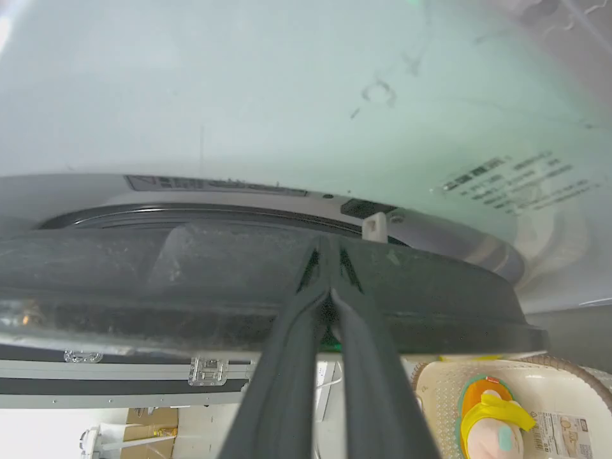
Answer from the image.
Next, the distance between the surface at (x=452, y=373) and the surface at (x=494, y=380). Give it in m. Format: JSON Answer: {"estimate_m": 0.065}
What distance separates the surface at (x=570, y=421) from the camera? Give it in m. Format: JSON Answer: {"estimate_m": 0.421}
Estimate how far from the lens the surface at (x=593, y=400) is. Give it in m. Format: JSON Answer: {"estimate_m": 0.401}
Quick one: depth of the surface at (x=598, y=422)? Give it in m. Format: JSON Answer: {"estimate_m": 0.392}
